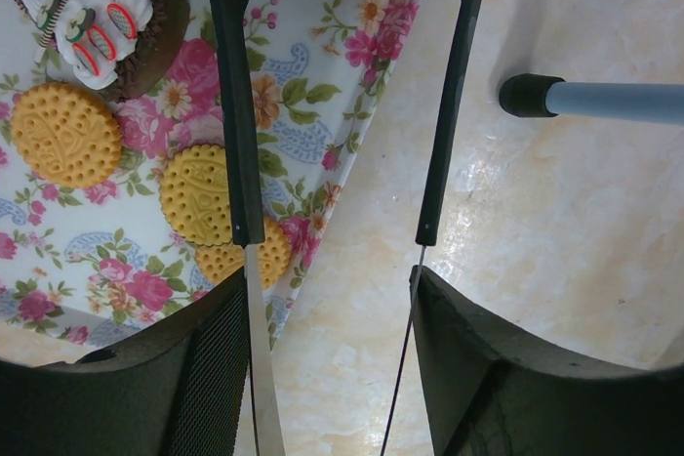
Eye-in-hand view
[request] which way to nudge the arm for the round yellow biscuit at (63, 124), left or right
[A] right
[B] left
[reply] B
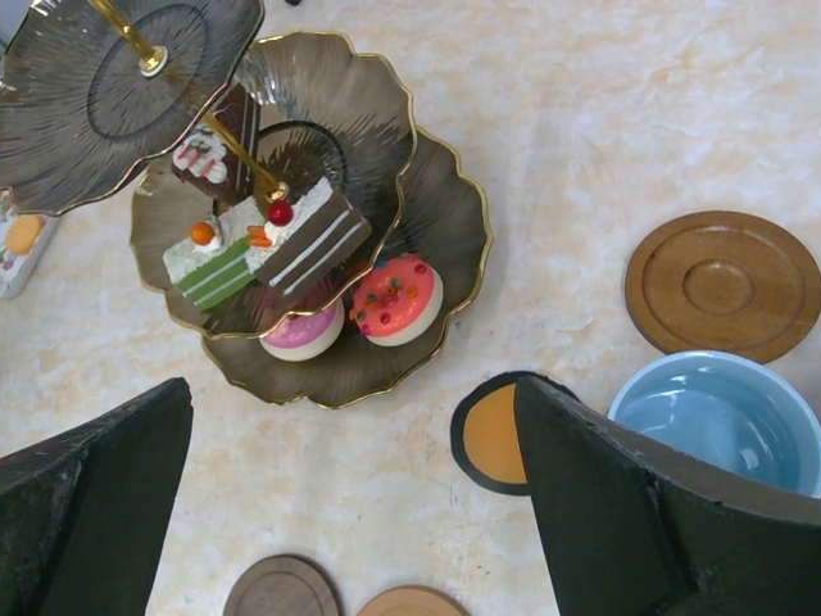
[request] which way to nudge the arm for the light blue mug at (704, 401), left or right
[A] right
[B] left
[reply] A
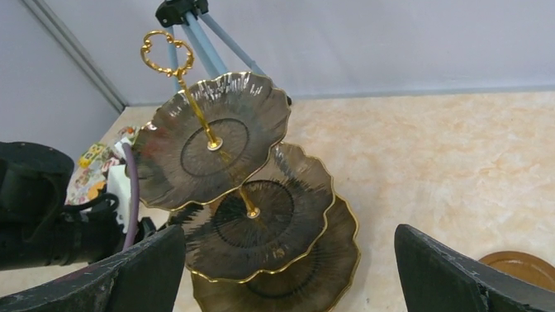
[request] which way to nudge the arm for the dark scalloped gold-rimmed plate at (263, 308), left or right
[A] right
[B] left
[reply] B
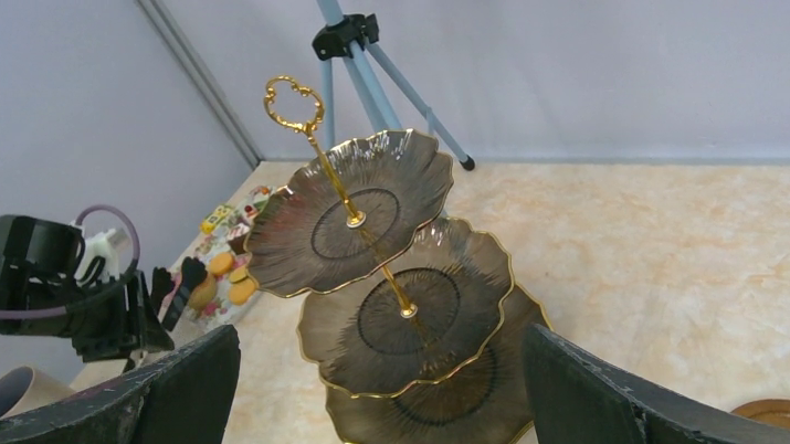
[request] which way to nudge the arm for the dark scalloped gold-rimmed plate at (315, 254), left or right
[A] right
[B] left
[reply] B
